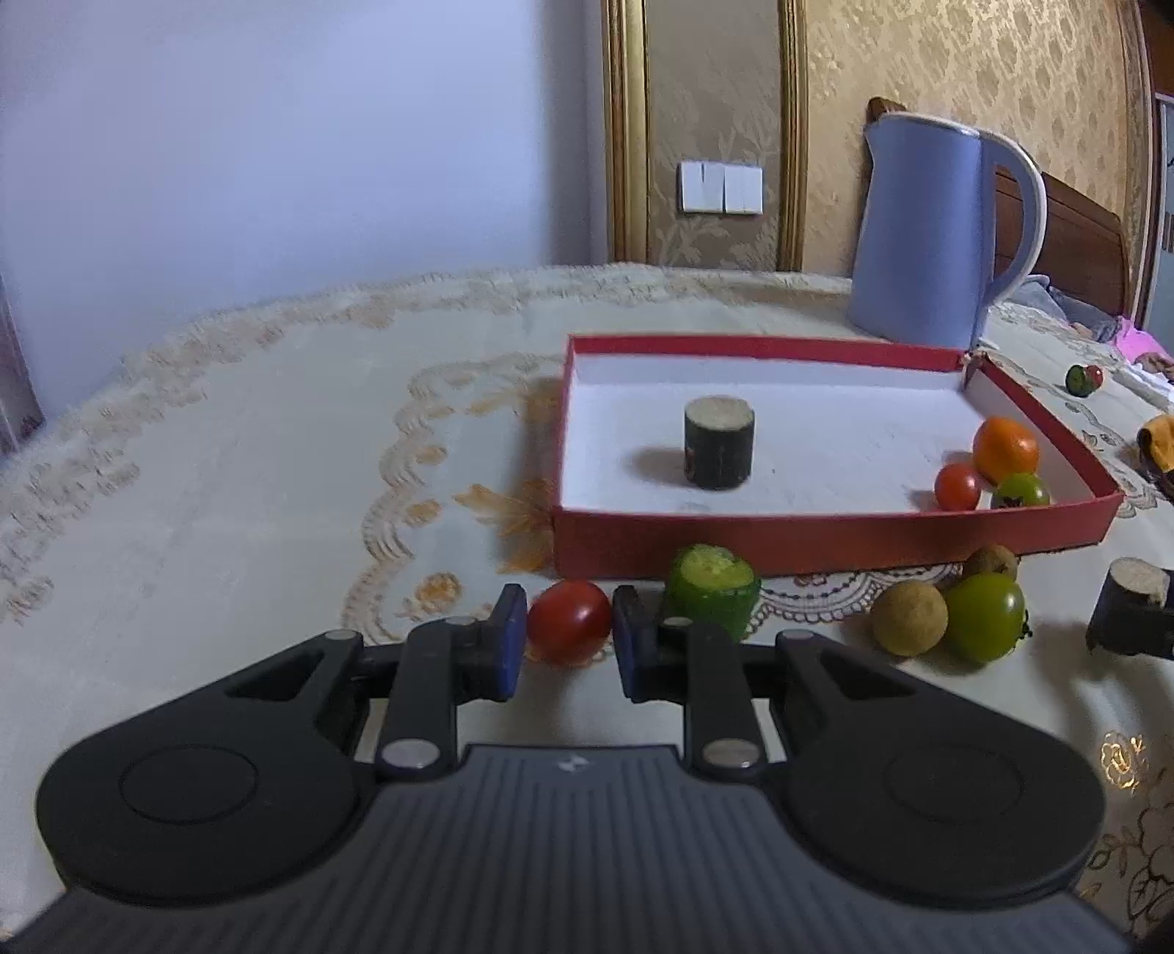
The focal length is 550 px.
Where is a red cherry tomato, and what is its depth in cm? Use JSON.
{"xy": [569, 624], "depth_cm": 14.1}
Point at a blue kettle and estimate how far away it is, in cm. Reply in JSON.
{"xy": [923, 273], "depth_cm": 41.0}
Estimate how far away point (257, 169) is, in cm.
71.1
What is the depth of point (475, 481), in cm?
26.5
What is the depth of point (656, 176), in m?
0.83
